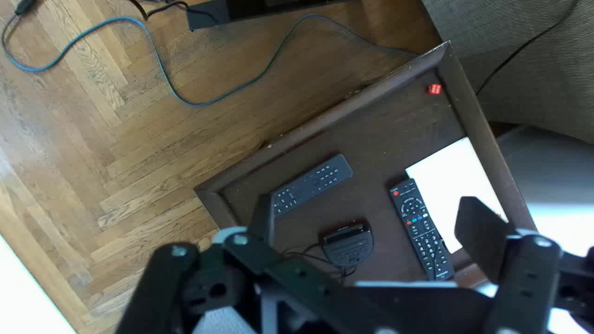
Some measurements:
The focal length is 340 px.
**If you measured from the camera, would the dice or the spot at pixel x=59, y=194 be closer? Not visible? Then just say "NOT_FOUND".**
That would be the dice.

**i need the depth for the cream paper sheet
Round it. Not visible? Then just say "NOT_FOUND".**
2 ft from the camera.

**How much more distant from the viewpoint is the spot at pixel x=227, y=60 than the spot at pixel x=480, y=224? Round it.**
4 ft behind.

